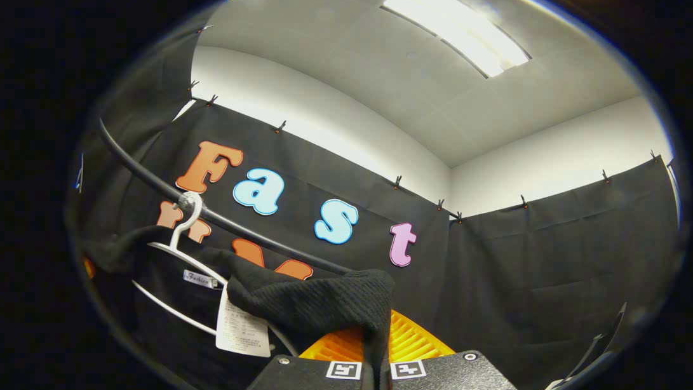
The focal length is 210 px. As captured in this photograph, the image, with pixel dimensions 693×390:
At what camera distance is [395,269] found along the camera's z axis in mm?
994

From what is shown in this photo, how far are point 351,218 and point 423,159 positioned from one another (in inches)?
54.85

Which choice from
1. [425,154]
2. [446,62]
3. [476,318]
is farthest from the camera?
[425,154]

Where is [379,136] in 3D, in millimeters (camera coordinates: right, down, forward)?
(299, -628, 1835)

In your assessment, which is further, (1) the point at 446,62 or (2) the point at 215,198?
(1) the point at 446,62

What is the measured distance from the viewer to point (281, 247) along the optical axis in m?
0.31

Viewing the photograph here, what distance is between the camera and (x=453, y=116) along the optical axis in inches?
65.44

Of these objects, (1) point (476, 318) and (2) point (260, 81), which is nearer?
(1) point (476, 318)

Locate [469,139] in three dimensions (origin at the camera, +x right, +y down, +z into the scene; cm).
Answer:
(127.6, -70.3, 179.7)

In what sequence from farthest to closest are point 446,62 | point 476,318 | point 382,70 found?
1. point 382,70
2. point 446,62
3. point 476,318

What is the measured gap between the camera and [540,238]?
69.7 cm

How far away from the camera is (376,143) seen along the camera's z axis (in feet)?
5.87

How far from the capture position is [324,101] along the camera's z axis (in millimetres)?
1682

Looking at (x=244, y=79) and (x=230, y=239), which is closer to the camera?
(x=230, y=239)

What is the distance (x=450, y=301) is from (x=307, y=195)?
41.97 inches

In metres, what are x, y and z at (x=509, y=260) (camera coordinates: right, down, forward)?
(0.886, 0.396, 0.791)

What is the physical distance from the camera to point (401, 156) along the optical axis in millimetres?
1871

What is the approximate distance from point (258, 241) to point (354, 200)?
79.9 centimetres

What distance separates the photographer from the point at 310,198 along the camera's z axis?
1.00m

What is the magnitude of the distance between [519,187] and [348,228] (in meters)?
1.47

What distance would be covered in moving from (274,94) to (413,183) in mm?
1528

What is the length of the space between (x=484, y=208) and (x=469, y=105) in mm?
1107

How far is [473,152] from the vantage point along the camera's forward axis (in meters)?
1.91
